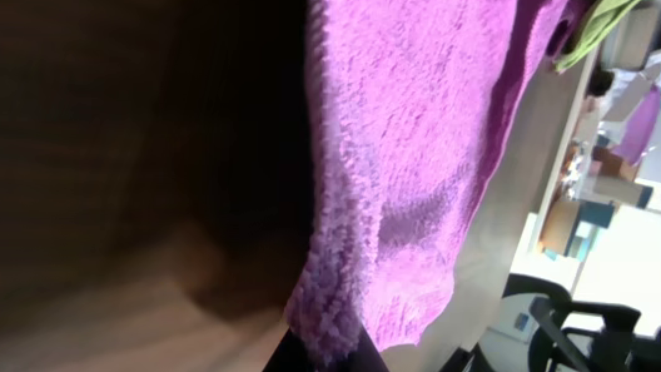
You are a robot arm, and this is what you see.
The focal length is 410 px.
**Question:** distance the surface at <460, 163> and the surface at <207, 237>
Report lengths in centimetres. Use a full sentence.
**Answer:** A string stretched from the surface at <460, 163> to the surface at <207, 237> would measure 19.7 cm.

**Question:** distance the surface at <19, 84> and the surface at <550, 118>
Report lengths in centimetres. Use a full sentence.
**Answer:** A string stretched from the surface at <19, 84> to the surface at <550, 118> would measure 74.8 cm.

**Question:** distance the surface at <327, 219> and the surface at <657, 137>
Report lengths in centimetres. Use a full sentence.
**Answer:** A string stretched from the surface at <327, 219> to the surface at <657, 137> would measure 325.5 cm.

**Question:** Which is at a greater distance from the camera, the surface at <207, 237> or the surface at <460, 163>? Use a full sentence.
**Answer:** Checking the surface at <207, 237> against the surface at <460, 163>, the farther from the camera turns out to be the surface at <460, 163>.

